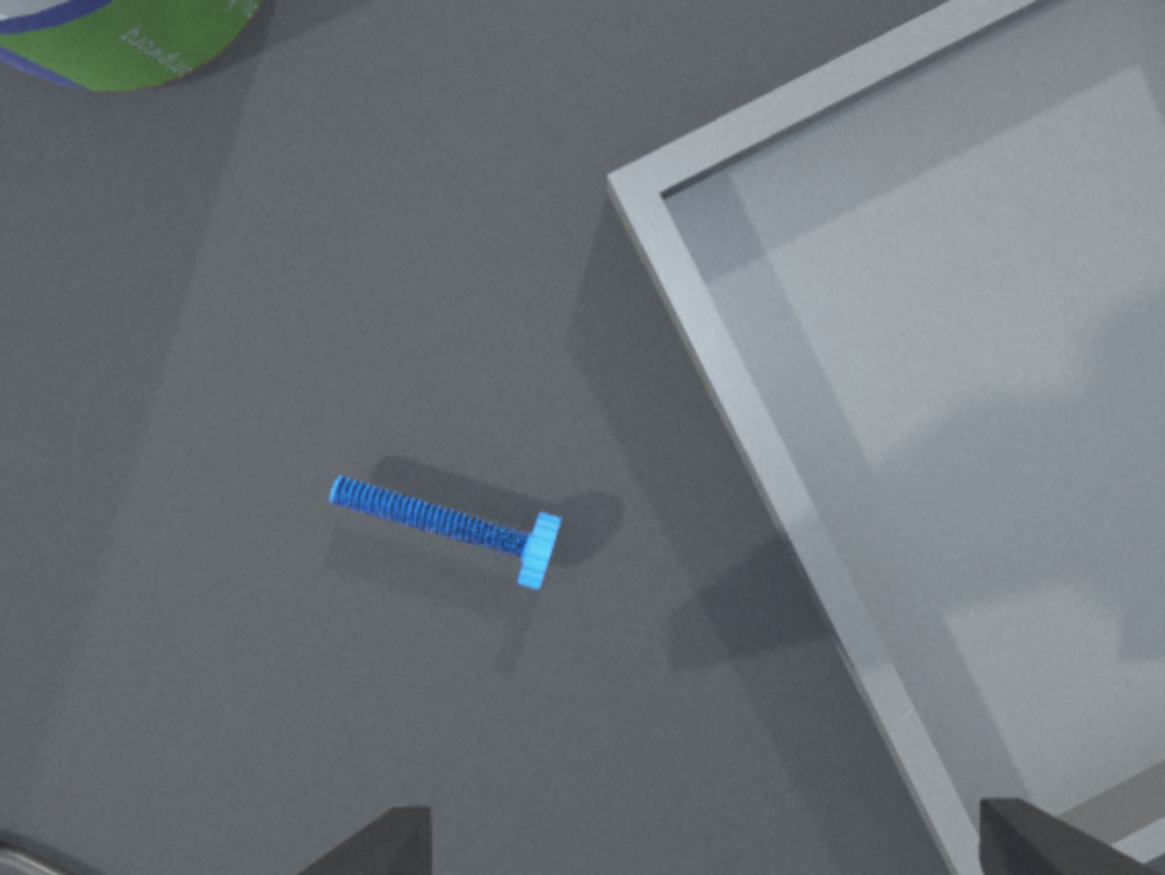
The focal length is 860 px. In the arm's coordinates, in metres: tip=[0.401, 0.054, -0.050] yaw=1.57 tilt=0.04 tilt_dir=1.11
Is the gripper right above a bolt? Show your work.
Bolt: pixel (453, 523)
Spot straight below the gripper: (682, 712)
Error right in the image ≈ -0.045 m
Error up in the image ≈ 0.043 m
Image right, in the arm's axes = (cos(yaw), sin(yaw)) = (cos(1.57), sin(1.57)) = (0.001, 1.000)
Image up, in the arm's axes = (-sin(yaw), cos(yaw)) = (-1.000, 0.001)
Move = error right × image right + error up × image up = -0.045 × (0.001, 1.000) + 0.043 × (-1.000, 0.001) = (-0.043, -0.045) m
Target = tip + move = (0.401, 0.054) + (-0.043, -0.045) = (0.358, 0.009) m
Length of the move = √((-0.043)² + (-0.045)²) = 0.062 m
Lined up (within 0.02 m)? 0.062 ≥ 0.02, so no
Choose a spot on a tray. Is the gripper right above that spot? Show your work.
Tray: pixel (1036, 375)
Spot straight below the gripper: (682, 712)
Error right in the image ≈ 0.073 m
Error up in the image ≈ 0.070 m
Image right, in the arm's axes = (cos(yaw), sin(yaw)) = (cos(1.57), sin(1.57)) = (0.001, 1.000)
Image up, in the arm's axes = (-sin(yaw), cos(yaw)) = (-1.000, 0.001)
Move = error right × image right + error up × image up = 0.073 × (0.001, 1.000) + 0.070 × (-1.000, 0.001) = (-0.070, 0.073) m
Target = tip + move = (0.401, 0.054) + (-0.070, 0.073) = (0.331, 0.127) m
Length of the move = √((-0.070)² + 0.073²) = 0.101 m
Lined up (within 0.02 m)? 0.101 ≥ 0.02, so no
